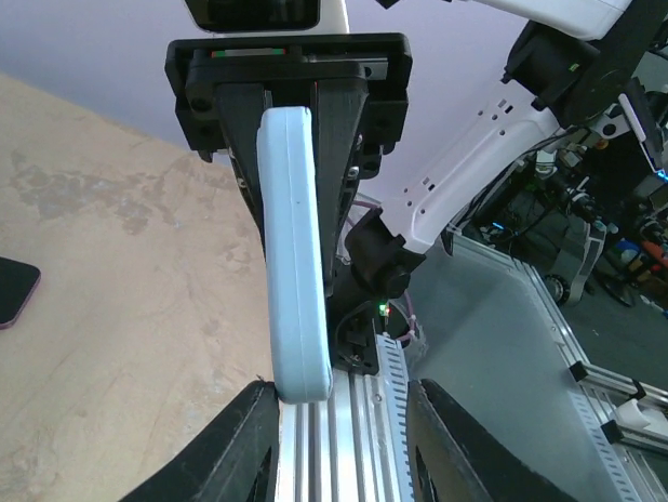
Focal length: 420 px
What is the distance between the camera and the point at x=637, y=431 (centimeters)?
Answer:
66.3cm
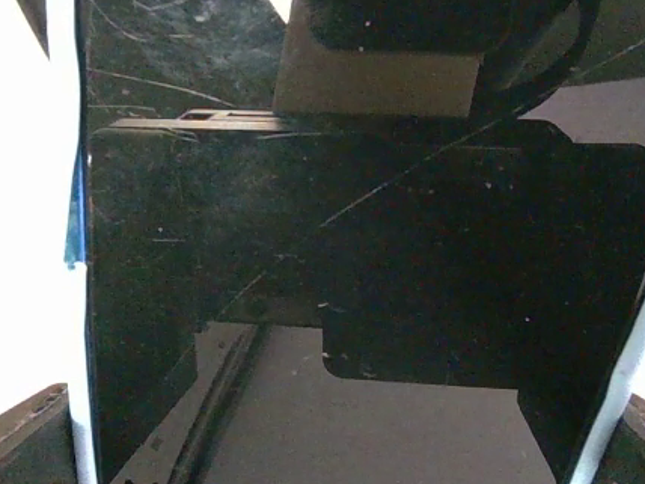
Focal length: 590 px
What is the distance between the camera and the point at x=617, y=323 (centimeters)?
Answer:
7.3cm
